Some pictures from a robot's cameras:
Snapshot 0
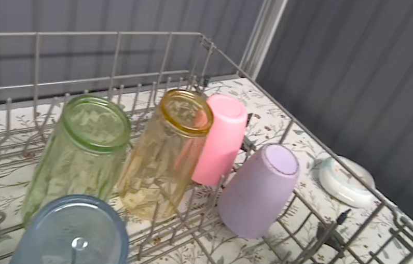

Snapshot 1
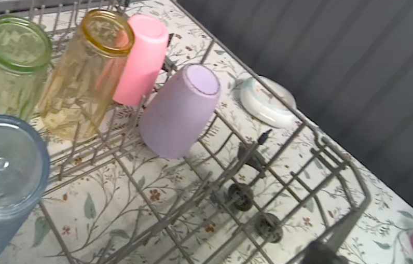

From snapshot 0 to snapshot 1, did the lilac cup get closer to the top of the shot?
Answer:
yes
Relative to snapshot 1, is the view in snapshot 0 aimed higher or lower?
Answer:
higher
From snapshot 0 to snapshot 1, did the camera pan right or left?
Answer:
right
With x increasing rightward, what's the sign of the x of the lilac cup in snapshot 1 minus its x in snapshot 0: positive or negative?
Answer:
negative
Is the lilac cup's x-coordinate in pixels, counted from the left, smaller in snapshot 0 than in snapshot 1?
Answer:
no
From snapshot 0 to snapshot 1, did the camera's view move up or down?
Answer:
down
